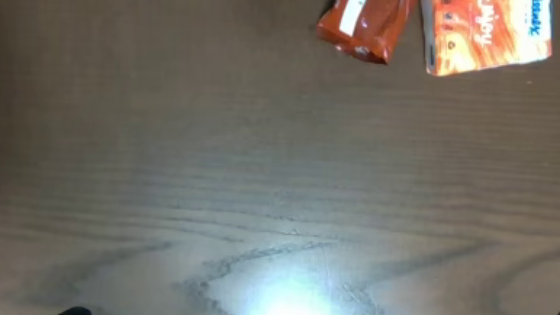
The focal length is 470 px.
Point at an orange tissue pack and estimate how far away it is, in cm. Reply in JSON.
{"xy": [488, 13], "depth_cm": 27.7}
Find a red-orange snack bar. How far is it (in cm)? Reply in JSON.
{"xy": [363, 22], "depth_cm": 28.3}
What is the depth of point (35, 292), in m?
0.315
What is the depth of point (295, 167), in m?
0.315
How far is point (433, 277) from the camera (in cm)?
33.4
